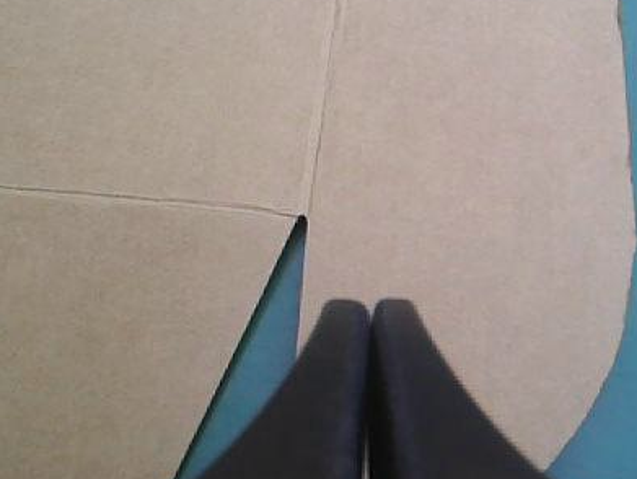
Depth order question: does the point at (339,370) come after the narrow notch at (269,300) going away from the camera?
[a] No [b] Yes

[a] No

